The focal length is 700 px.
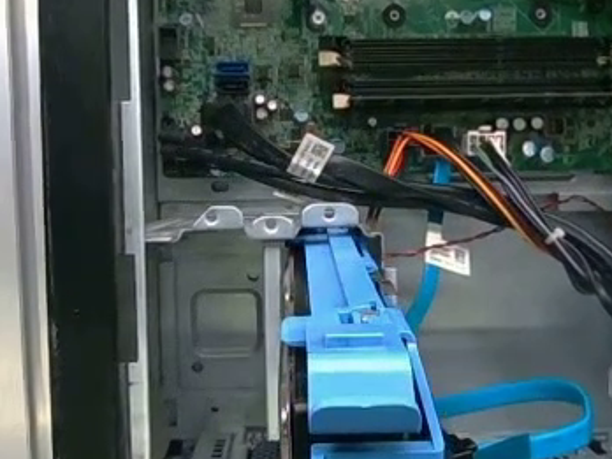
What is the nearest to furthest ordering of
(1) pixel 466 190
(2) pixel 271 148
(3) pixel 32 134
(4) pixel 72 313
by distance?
(4) pixel 72 313 < (2) pixel 271 148 < (1) pixel 466 190 < (3) pixel 32 134

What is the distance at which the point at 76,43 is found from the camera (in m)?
0.193

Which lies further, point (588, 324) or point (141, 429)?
point (588, 324)

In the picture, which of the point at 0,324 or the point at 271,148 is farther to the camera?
the point at 0,324

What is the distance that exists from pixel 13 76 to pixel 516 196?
263 millimetres

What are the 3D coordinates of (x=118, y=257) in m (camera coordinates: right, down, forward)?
(-0.054, 0.008, 0.201)

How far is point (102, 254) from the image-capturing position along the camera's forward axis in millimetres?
197

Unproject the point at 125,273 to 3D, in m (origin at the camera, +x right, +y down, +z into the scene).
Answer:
(-0.052, 0.013, 0.202)

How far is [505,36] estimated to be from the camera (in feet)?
1.153

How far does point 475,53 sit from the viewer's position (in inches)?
13.59

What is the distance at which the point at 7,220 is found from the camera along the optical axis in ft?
1.215

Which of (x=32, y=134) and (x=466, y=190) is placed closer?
(x=466, y=190)

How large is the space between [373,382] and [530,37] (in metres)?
0.283

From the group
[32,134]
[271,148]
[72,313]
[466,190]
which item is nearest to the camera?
[72,313]

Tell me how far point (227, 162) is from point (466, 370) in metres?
0.180

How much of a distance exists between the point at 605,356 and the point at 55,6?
12.95 inches

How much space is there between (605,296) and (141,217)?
198 mm

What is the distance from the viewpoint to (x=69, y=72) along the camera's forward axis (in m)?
0.193

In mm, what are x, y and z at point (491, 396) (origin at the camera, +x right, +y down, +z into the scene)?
(68, 61, 258)

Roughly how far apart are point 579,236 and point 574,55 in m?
0.100

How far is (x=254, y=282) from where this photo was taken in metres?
0.373

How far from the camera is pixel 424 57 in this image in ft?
1.128

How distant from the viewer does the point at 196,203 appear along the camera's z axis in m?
0.363
